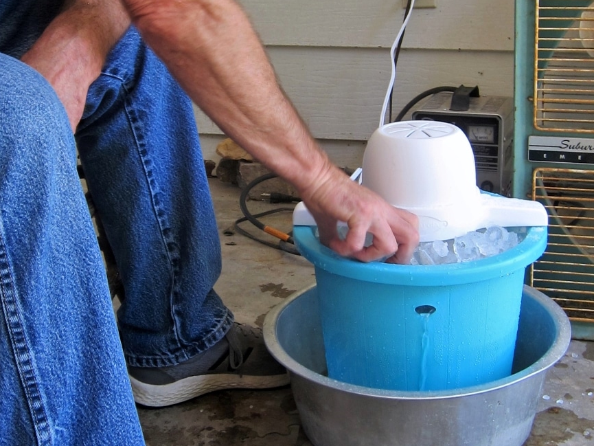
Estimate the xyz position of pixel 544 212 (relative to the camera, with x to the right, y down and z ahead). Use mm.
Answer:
(320, -13, 1008)

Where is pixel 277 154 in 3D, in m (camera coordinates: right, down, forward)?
(-0.02, -0.08, 0.85)

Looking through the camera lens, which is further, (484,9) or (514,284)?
(484,9)

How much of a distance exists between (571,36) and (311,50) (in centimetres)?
97

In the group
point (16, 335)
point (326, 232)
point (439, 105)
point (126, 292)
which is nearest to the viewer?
point (16, 335)

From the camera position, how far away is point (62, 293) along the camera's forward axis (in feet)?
2.35

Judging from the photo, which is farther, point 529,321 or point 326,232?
point 529,321

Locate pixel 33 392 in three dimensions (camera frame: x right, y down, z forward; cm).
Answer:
(-24, 16, 71)

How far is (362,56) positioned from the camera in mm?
2039

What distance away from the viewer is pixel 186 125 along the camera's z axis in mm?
1112

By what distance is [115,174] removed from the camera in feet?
3.57

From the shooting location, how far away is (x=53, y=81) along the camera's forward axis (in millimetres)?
858

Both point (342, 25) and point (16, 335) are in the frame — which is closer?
point (16, 335)

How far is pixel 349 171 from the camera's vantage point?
216 centimetres

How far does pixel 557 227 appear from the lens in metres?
1.32

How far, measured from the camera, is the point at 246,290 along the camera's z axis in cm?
161

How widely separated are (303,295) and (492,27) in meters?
1.01

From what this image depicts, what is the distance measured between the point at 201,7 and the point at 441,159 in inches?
13.6

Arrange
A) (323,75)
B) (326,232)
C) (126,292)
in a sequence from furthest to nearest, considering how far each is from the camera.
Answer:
(323,75), (126,292), (326,232)

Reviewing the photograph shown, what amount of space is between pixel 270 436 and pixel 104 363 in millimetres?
452

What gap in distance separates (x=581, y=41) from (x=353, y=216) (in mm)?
582

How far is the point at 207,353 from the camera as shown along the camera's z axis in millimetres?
1211

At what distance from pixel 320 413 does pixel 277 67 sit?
4.28 feet
